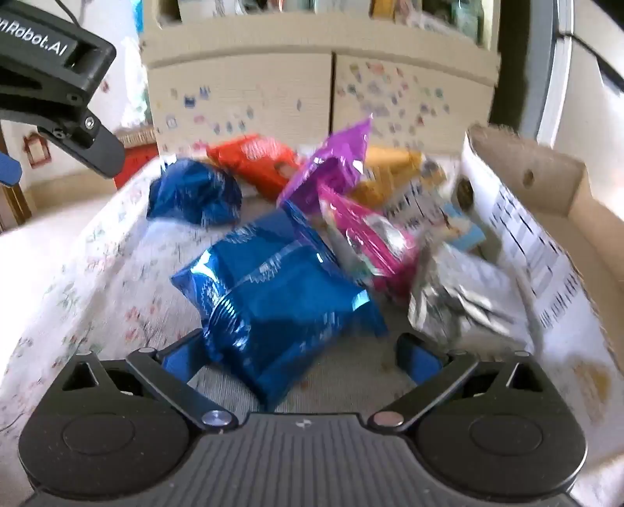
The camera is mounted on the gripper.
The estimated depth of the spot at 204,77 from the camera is 12.3 inches.
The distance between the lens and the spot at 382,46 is 11.4 inches.
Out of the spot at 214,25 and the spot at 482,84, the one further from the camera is the spot at 482,84.
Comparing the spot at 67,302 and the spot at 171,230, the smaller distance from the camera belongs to the spot at 67,302.
